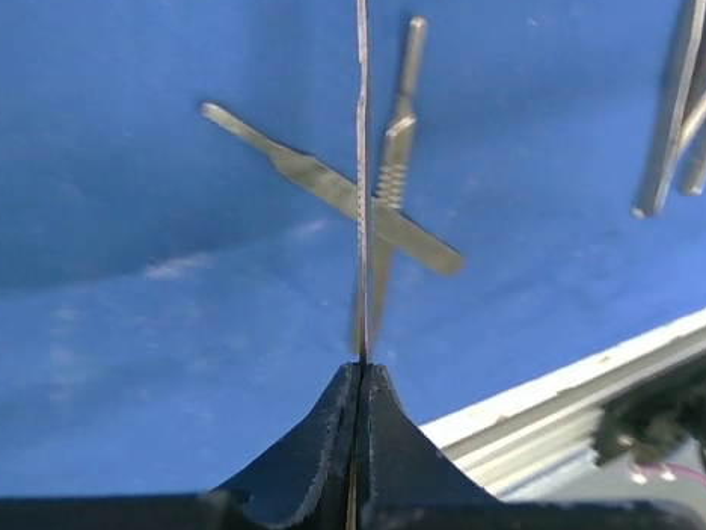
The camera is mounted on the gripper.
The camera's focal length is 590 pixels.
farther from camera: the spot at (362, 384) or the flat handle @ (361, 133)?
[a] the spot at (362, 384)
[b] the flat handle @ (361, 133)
[b] the flat handle @ (361, 133)
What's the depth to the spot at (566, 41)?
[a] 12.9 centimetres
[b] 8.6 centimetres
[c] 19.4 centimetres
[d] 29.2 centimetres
[c] 19.4 centimetres
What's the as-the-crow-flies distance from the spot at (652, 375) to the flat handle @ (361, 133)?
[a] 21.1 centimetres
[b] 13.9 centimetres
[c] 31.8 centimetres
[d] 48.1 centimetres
[c] 31.8 centimetres
